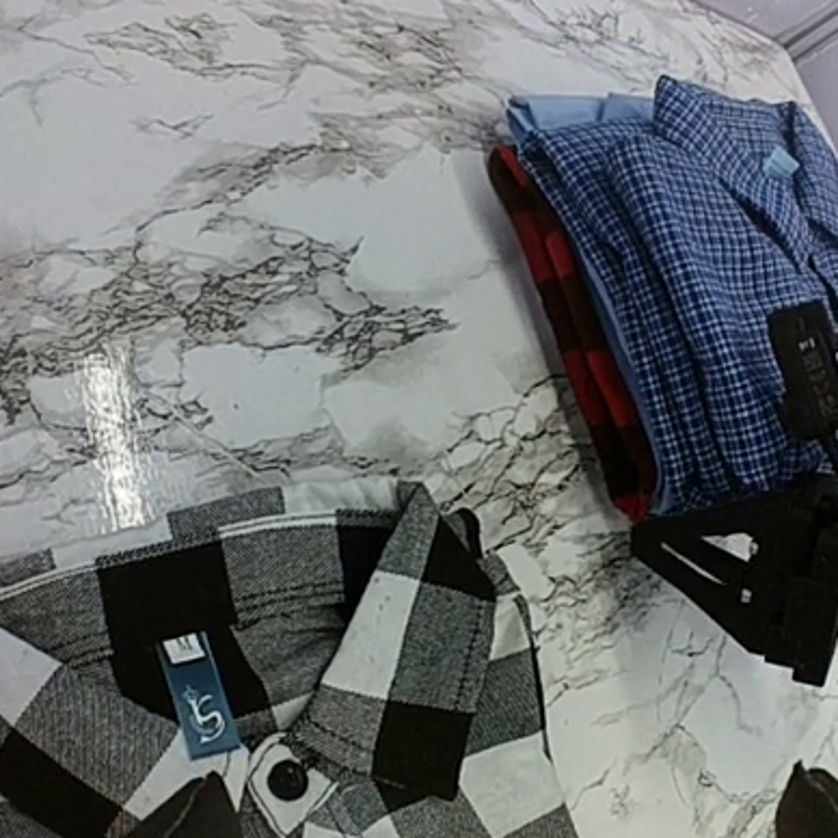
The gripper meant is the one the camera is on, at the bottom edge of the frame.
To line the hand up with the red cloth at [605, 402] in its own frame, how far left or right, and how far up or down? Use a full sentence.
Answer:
The in-plane displacement from the gripper axis to the red cloth at [605, 402] amounts to 48 mm right and 39 mm down.
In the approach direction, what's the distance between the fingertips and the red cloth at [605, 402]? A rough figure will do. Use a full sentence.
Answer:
The approach-axis offset between the TCP and the red cloth at [605, 402] is 261 mm.
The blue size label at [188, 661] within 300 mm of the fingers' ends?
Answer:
Yes.
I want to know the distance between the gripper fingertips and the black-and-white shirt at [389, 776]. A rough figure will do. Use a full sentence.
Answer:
Measured at the fingertips, my distance to the black-and-white shirt at [389, 776] is 130 mm.
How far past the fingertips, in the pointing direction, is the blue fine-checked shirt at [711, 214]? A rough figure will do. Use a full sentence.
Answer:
The blue fine-checked shirt at [711, 214] lies ahead of the gripper tips, along the gripper axis, by 268 mm.
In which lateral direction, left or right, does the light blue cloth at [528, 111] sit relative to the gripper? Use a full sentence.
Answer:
Relative to the end effector, the light blue cloth at [528, 111] falls on the right.
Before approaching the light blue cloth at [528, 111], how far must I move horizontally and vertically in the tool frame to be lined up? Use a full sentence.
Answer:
To line the gripper up with the light blue cloth at [528, 111] in its own frame, it should move 12 mm right and 98 mm up.
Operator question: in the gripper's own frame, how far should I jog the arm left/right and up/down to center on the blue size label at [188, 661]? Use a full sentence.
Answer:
The alignment correction needed for the blue size label at [188, 661] in the gripper's frame is 90 mm left and 48 mm down.
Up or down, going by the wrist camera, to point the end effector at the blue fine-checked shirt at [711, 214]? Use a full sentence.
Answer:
The gripper, to aim squarely at the blue fine-checked shirt at [711, 214], must move in the image up.
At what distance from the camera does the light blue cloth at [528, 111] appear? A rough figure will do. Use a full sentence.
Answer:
The camera depth at the light blue cloth at [528, 111] is 352 mm.
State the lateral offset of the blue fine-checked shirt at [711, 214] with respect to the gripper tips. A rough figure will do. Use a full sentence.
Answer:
The TCP must translate sideways to align with the blue fine-checked shirt at [711, 214], by 95 mm right.
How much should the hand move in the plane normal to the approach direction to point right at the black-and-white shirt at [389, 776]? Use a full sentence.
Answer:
The in-plane displacement from the gripper axis to the black-and-white shirt at [389, 776] amounts to 36 mm left and 93 mm down.
